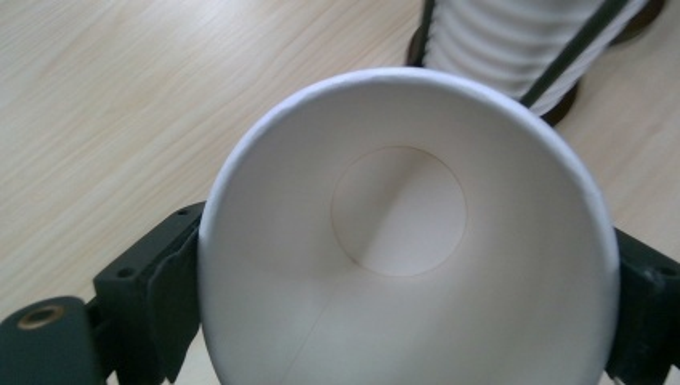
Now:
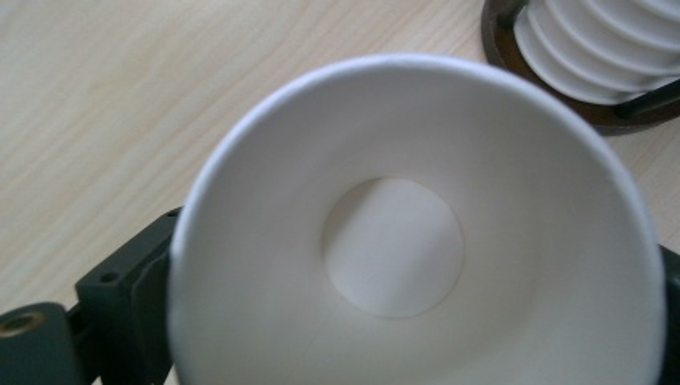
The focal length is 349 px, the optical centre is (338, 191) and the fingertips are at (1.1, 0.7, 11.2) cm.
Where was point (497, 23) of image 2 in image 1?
[419, 52]
